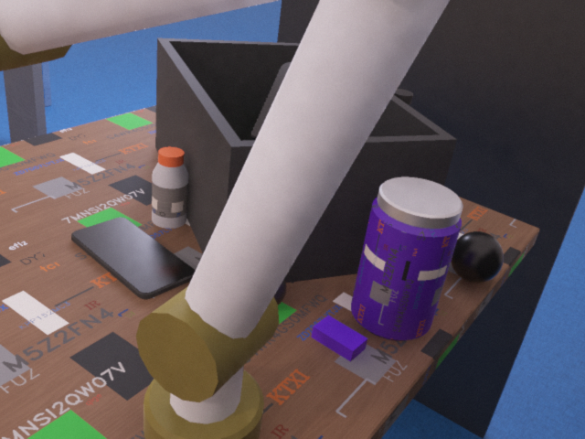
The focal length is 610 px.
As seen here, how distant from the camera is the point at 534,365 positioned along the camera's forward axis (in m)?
1.648

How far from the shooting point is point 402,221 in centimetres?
56.4

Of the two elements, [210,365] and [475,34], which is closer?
[210,365]

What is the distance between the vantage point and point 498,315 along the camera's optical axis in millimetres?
1269

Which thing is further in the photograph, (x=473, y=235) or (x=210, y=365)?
(x=473, y=235)

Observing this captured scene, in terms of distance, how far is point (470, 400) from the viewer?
54.57 inches

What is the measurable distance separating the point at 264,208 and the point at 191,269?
35.1 cm

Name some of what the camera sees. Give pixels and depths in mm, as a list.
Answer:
- ball [477, 257]: 705 mm
- block [339, 337]: 602 mm
- phone [133, 257]: 687 mm
- jar [406, 257]: 574 mm

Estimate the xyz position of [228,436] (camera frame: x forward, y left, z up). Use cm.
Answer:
(45.7, 4.7, -16.1)

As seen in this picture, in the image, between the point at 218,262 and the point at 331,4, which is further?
the point at 218,262

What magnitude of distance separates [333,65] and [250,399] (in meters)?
0.299

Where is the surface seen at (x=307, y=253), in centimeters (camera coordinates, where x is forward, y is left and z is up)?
(68.4, -1.7, -3.8)

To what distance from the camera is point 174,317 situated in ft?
1.338

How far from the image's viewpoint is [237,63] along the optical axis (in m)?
0.929

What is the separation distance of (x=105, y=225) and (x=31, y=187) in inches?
5.82

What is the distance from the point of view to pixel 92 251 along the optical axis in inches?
27.07

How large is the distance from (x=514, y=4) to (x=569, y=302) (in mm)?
1203

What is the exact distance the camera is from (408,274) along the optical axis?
0.582 m
